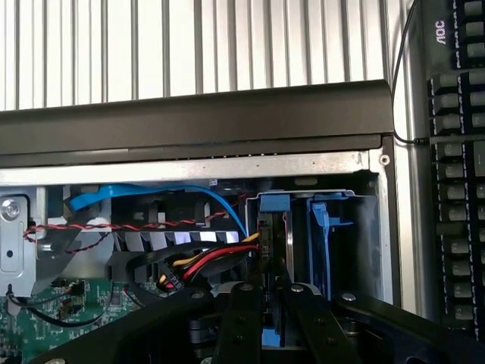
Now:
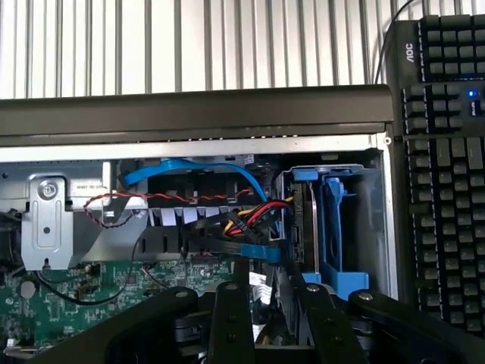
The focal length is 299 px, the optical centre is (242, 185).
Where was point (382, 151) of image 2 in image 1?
[377, 174]
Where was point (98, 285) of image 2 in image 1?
[82, 304]
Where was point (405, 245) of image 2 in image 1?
[431, 272]
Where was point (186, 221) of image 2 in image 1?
[154, 248]
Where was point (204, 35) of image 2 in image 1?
[195, 27]
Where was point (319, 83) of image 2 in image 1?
[326, 77]
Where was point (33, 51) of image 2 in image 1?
[21, 56]
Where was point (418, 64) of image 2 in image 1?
[452, 46]
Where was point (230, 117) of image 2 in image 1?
[175, 132]
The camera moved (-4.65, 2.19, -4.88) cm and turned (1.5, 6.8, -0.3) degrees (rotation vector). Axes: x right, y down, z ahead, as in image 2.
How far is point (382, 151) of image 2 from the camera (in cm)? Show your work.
Same point in image 1: (377, 174)
Lens distortion: small
Corrected for the turn = (377, 174) rotated by (-1.5, -6.8, 0.3) degrees = (336, 183)
Disparity in x = 336 - 382 = -46 px
Pixels from centre = 336 - 242 = 94 px
Depth = (focal length * move right - pixels from centre * move ahead) / disparity = (299 * (-4.65) - 94 * (-4.88)) / (-46) = (-1390.35 - (-458.72)) / (-46) = -931.63 / (-46) = 20.3 cm
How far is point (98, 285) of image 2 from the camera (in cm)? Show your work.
Same point in image 1: (82, 304)
Lens distortion: small
Corrected for the turn = (82, 304) rotated by (-1.5, -6.8, 0.3) degrees = (30, 322)
Disparity in x = 30 - 98 = -68 px
Pixels from centre = 30 - 242 = -212 px
Depth = (focal length * move right - pixels from centre * move ahead) / disparity = (299 * (-4.65) - (-212) * (-4.88)) / (-68) = (-1390.35 - 1034.56) / (-68) = -2424.91 / (-68) = 35.7 cm
